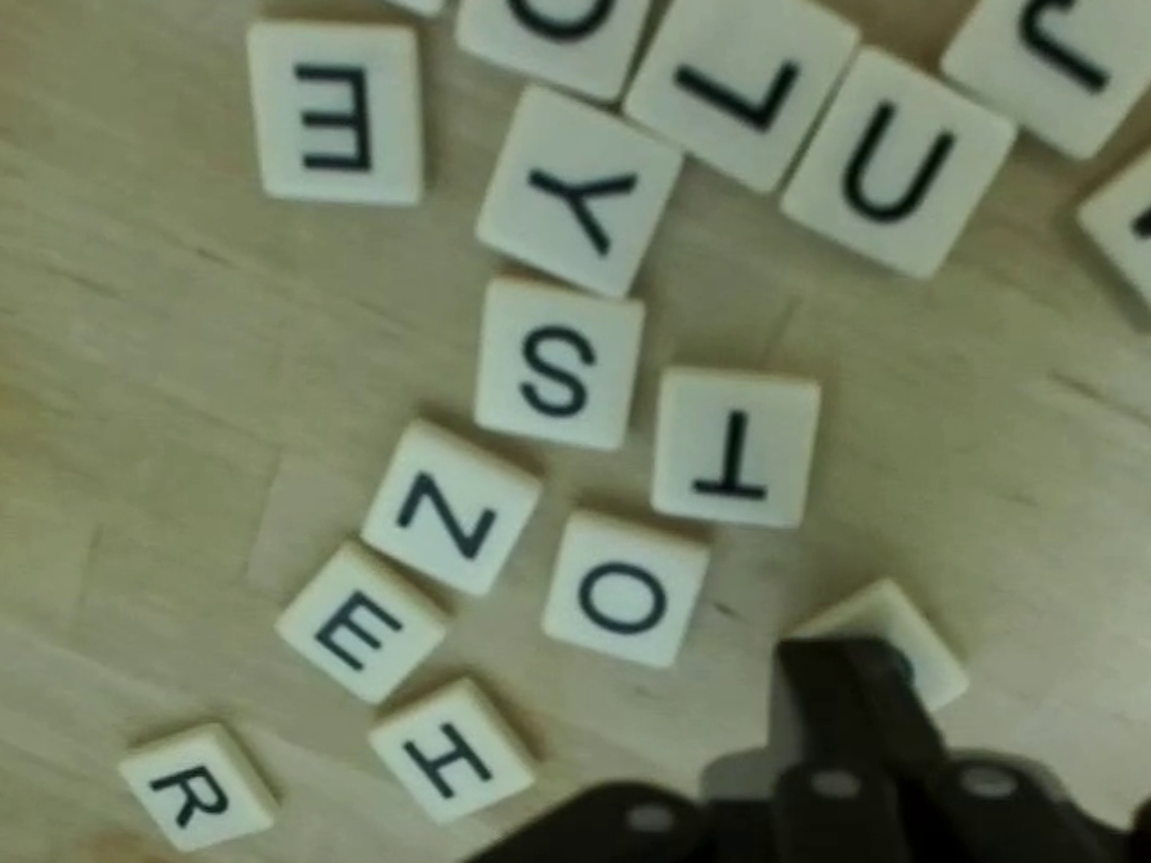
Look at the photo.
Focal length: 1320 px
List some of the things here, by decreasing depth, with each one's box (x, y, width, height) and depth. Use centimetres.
white letter tile: [119, 725, 158, 127], 20.0 cm
white letter tile: [370, 680, 166, 143], 18.8 cm
white letter tile: [277, 543, 173, 162], 18.0 cm
white letter tile: [543, 511, 167, 158], 17.1 cm
white letter tile: [361, 421, 180, 174], 16.8 cm
white letter tile: [651, 369, 169, 160], 15.8 cm
white letter tile: [475, 279, 169, 170], 15.6 cm
white letter tile: [477, 86, 205, 211], 14.6 cm
white letter tile: [246, 22, 178, 185], 14.5 cm
white letter tile: [782, 47, 234, 232], 13.9 cm

